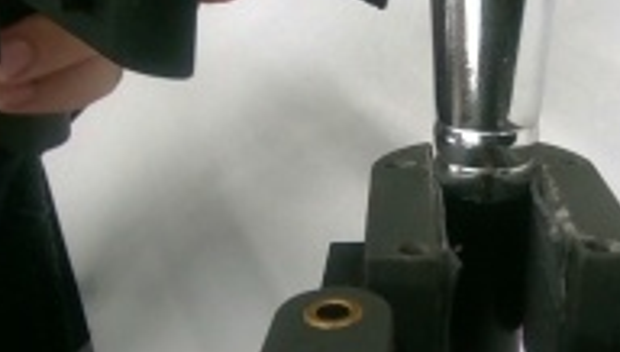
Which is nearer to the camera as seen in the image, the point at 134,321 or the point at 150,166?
the point at 134,321

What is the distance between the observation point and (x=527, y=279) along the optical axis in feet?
0.295

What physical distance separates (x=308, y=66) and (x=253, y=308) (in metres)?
0.132

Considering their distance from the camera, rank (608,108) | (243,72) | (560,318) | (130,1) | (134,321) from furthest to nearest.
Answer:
(243,72) → (134,321) → (608,108) → (130,1) → (560,318)

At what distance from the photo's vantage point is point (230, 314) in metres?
0.273

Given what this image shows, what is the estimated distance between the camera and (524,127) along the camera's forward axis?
89 mm

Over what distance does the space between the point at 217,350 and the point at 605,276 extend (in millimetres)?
211

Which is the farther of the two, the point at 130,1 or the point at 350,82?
the point at 350,82

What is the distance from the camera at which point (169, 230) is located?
338mm

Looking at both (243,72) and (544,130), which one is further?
(243,72)

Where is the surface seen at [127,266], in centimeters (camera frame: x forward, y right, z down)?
(34.3, -8.3, 4.3)

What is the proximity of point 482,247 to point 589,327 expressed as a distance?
0.063ft

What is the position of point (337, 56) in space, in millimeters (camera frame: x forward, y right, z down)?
(335, 14, -55)

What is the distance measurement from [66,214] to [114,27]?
0.311 metres

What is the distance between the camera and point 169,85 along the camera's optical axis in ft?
1.441

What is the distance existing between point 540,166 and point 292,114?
24.1 cm

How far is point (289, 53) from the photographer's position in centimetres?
36.7

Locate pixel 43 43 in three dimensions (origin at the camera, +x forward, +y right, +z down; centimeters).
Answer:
(20.8, -7.1, -3.6)

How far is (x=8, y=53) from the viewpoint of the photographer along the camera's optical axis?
0.205 m

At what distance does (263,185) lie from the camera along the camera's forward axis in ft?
1.019

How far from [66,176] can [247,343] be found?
238 millimetres

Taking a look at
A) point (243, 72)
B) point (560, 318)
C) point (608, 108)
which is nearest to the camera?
point (560, 318)

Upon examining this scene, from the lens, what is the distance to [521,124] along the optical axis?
0.089 meters
